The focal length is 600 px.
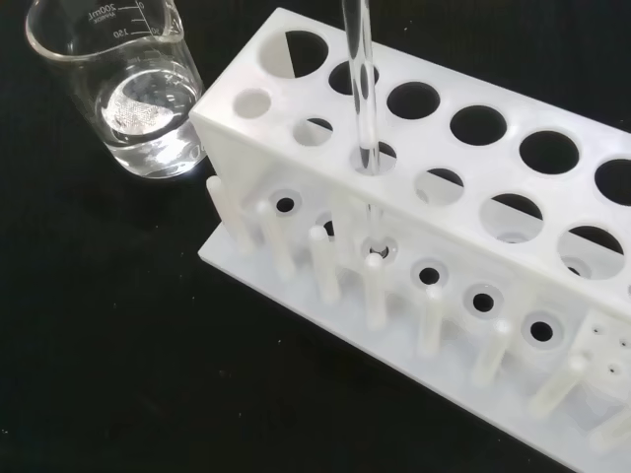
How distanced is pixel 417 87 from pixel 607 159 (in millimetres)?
80

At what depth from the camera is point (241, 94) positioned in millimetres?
258

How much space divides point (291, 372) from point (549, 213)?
141 millimetres

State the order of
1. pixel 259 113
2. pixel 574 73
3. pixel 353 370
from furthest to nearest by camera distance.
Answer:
pixel 574 73, pixel 353 370, pixel 259 113

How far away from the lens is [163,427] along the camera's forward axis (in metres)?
0.28

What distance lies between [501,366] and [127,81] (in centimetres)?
21.9

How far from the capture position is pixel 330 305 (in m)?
0.30

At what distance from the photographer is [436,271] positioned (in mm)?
300

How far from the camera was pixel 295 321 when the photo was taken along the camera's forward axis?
30.0 centimetres

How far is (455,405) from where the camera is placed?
0.27 m

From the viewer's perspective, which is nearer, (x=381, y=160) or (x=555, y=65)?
(x=381, y=160)

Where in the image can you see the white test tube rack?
(463, 247)

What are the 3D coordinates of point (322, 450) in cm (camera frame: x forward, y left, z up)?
(27.0, -0.2, -9.6)

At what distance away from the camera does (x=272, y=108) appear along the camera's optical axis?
0.25 m

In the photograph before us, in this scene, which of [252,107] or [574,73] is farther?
[574,73]

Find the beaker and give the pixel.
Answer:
(129, 89)

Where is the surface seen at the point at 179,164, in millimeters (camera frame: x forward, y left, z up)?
(344, 79, 42)

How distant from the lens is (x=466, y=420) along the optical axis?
26.9 cm

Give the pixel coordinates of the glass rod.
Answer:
(360,89)

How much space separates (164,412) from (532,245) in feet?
0.60
